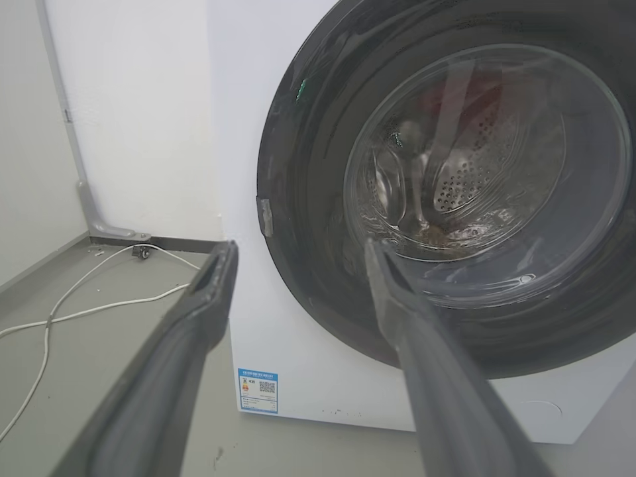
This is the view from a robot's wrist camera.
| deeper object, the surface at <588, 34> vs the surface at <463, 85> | The surface at <463, 85> |
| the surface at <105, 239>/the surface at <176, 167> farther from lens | The surface at <105, 239> |
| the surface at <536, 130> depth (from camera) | 361 millimeters |
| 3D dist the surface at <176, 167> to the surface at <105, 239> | 435 millimeters |
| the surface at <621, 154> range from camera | 325 millimeters |
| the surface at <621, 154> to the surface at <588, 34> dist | 130 millimeters |
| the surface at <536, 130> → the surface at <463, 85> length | 104 millimeters |
